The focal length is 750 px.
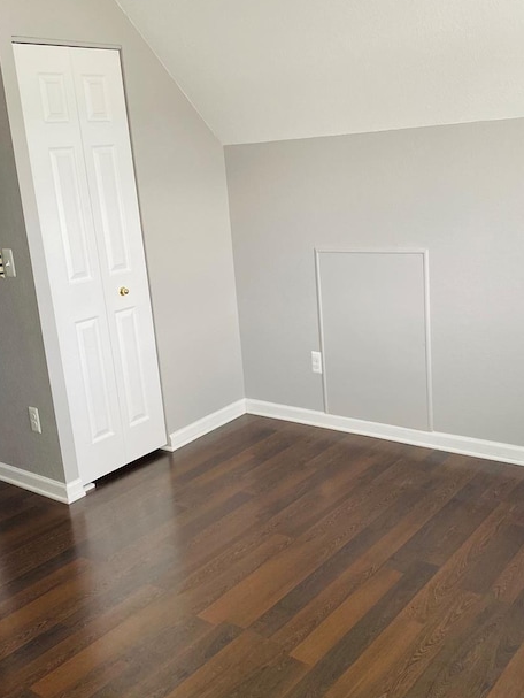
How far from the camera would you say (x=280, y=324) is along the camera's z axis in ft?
13.4

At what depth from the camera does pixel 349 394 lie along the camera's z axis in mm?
3882

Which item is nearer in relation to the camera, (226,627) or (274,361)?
(226,627)

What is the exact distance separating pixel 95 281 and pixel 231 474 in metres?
1.10

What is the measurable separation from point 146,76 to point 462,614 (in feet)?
8.87

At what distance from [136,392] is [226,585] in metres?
1.30

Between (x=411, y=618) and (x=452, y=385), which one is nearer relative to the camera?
(x=411, y=618)

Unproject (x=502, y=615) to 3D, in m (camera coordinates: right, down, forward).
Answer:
(0.75, 0.83, 2.33)

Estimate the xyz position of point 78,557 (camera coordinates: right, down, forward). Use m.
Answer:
(-0.71, 0.81, 2.90)

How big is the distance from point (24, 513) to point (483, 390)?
213cm

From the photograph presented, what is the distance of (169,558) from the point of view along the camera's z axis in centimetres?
283

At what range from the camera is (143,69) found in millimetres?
3521

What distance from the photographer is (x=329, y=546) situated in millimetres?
2820

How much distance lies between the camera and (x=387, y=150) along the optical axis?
3.43m

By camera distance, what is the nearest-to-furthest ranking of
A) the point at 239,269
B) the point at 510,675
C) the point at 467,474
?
the point at 510,675 < the point at 467,474 < the point at 239,269

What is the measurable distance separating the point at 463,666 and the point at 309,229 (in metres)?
2.28

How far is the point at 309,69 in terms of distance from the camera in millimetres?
3259

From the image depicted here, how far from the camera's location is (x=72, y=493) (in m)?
3.38

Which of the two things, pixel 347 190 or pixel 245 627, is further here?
pixel 347 190

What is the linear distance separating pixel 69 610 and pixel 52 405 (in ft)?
3.32

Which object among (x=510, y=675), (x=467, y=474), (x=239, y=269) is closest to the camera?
(x=510, y=675)

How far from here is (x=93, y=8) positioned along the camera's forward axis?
10.7 ft

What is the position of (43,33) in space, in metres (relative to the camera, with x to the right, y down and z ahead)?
(-0.90, -1.30, 3.07)
